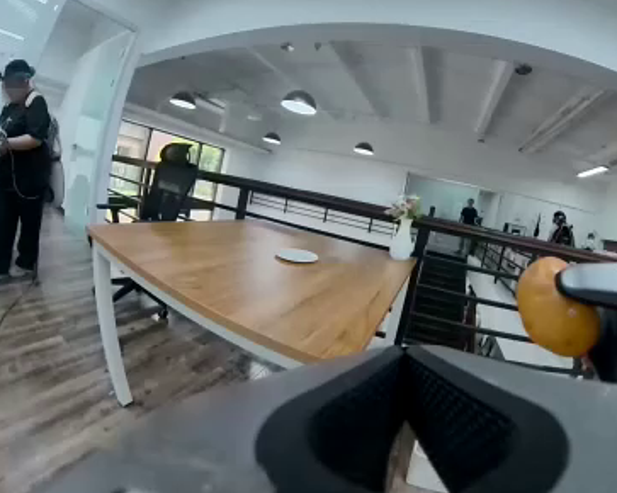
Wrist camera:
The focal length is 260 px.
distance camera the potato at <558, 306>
approximately 0.4ft
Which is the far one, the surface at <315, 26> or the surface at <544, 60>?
the surface at <315, 26>
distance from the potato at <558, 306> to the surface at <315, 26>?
approximately 7.0ft
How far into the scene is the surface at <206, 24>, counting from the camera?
approximately 6.6ft
